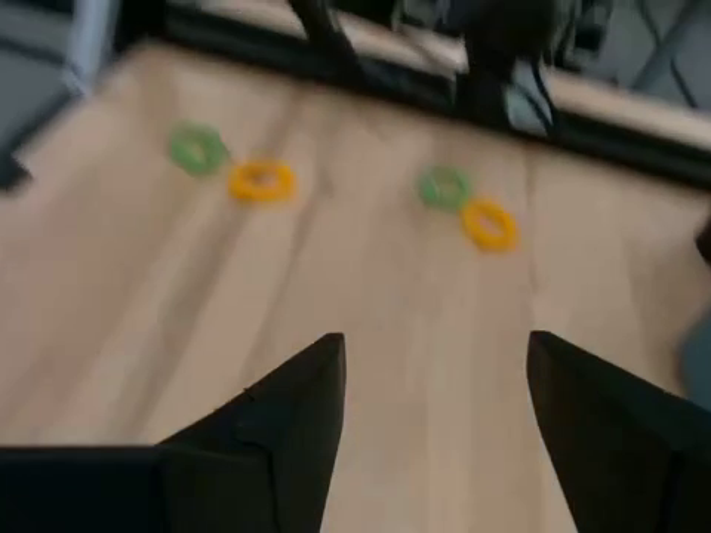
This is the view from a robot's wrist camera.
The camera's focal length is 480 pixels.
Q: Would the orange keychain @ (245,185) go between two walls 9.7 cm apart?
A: yes
